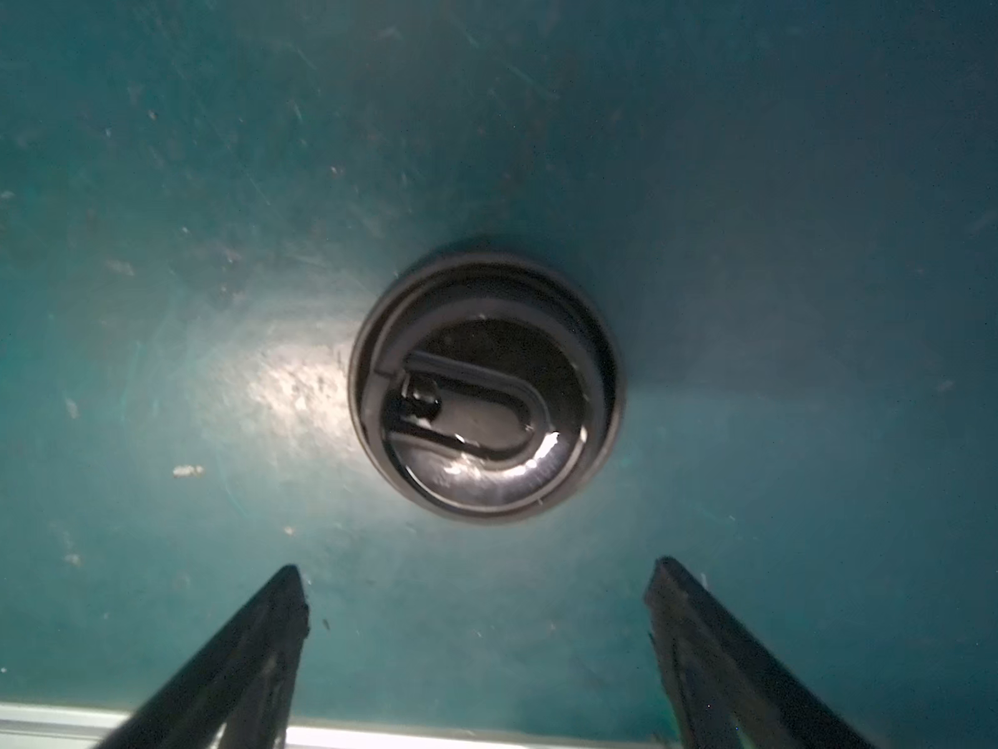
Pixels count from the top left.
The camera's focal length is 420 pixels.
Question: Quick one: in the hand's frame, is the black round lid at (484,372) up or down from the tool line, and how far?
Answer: The gripper should go 3.1 cm up.

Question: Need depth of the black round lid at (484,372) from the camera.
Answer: I'd estimate 12.4 cm.

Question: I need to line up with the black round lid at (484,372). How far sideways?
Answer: Looks like 0.5 cm to the right.

